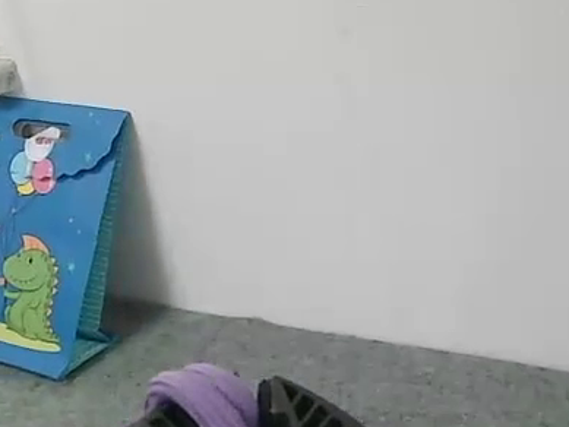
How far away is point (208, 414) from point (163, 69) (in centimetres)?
54.5

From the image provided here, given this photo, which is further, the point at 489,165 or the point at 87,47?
the point at 87,47

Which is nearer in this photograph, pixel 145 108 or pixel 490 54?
pixel 490 54

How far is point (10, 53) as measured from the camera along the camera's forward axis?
27.33 inches

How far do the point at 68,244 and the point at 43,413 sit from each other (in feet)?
0.523

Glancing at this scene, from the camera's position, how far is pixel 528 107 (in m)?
0.494

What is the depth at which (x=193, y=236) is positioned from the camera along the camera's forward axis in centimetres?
67.9

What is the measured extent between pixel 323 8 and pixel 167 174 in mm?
231

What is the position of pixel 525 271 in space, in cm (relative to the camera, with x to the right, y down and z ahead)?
(19.9, 4.8, 53.8)

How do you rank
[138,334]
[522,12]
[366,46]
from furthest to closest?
[138,334] > [366,46] > [522,12]

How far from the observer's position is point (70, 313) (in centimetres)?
63.1

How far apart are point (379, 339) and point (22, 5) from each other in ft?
1.554

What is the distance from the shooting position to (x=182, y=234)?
684 millimetres

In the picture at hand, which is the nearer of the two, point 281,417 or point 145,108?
point 281,417

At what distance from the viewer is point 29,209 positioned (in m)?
0.670

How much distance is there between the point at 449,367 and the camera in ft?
1.871

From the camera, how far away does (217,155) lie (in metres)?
0.630

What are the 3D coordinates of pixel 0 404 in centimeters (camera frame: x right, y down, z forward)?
(-26.1, 17.6, 60.6)

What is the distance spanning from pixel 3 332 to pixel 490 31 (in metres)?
0.524

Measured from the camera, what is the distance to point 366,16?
20.63 inches

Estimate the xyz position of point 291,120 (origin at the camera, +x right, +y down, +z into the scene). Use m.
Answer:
(0.007, -0.081, 0.584)

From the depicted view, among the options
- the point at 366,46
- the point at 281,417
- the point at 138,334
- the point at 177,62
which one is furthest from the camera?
the point at 138,334

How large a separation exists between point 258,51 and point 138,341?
313mm
